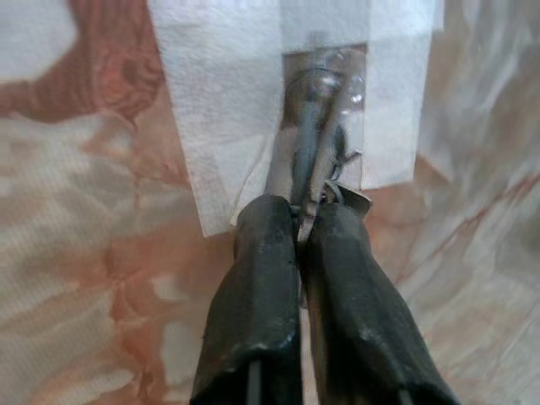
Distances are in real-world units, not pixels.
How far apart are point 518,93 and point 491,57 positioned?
0.130 feet

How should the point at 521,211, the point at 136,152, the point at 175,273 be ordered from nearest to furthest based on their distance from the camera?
the point at 136,152 → the point at 175,273 → the point at 521,211

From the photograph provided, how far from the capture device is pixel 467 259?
23.6 centimetres

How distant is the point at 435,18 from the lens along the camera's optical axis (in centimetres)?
12.7

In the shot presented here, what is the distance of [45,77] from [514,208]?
0.909ft

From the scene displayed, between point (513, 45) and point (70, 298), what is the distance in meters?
0.209

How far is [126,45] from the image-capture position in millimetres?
85

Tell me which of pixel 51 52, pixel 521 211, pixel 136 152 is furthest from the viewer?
pixel 521 211

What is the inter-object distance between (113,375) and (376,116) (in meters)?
0.139

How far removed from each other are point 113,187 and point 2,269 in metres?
0.036

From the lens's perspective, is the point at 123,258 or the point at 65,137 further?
the point at 123,258

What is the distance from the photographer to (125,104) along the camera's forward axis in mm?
91

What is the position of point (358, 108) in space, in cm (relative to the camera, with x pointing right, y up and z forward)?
(3.1, 3.4, 12.6)

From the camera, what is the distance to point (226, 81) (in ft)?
0.329

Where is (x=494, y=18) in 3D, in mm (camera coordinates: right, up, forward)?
(92, 77, 143)

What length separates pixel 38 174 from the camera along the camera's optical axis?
0.088 metres

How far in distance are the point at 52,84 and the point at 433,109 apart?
0.139 m

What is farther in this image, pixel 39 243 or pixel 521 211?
pixel 521 211

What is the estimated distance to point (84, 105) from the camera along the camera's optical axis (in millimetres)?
86

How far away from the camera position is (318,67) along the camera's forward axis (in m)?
0.111

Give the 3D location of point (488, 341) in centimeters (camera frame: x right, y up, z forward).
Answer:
(22.2, -14.3, 35.0)

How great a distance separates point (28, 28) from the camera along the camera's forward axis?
0.073m

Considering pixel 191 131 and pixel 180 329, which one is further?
pixel 180 329
